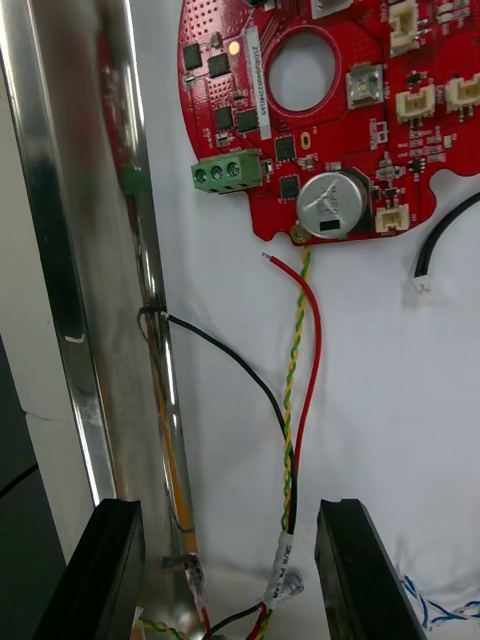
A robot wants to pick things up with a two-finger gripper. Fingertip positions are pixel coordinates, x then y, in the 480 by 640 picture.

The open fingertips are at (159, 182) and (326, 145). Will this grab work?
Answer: No

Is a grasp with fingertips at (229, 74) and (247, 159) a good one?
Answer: No

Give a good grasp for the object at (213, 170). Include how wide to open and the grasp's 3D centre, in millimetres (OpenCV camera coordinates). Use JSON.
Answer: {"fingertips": [[224, 113], [244, 226]], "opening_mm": 32, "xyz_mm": [1, -44, 117]}

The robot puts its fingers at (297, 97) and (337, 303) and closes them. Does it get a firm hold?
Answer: Yes

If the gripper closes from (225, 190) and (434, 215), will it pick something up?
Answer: No

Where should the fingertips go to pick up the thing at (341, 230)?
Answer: [[271, 197], [411, 206]]

